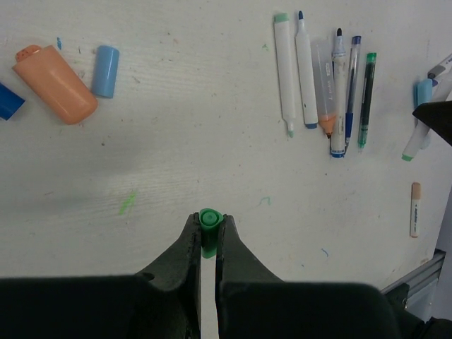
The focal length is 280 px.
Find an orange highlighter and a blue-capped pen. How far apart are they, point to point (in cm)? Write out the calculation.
Orange highlighter: pixel (41, 67), depth ≈ 14.3 cm
Blue-capped pen: pixel (357, 39), depth ≈ 30.1 cm
Offset across the image ≈ 25.6 cm
Depth offset = 30.1 - 14.3 = 15.8 cm
Total distance = √(offset across the image² + depth offset²) = √(25.6² + 15.8²) = 30.1 cm
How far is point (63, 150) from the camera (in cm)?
17.3
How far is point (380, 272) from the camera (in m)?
0.498
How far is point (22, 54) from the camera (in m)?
0.149
